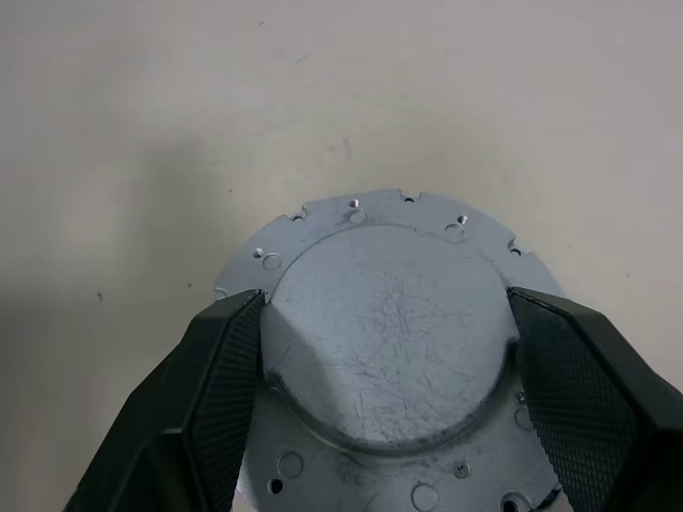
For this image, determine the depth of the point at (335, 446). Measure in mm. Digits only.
84
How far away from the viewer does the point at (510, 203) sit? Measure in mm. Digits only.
154
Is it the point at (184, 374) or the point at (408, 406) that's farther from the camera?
point at (408, 406)
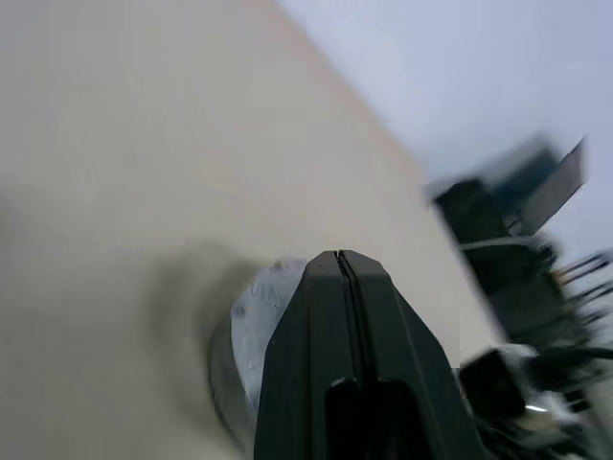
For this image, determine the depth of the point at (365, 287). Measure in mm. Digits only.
72
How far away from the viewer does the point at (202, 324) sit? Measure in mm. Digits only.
169
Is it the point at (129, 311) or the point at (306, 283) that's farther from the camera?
point at (129, 311)
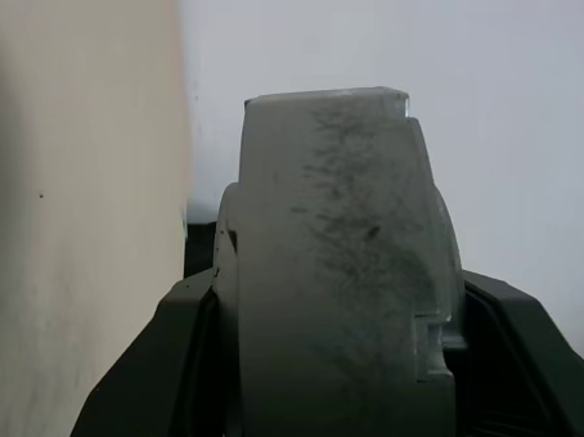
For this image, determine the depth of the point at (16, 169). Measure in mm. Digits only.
191
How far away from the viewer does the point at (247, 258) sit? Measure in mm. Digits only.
71
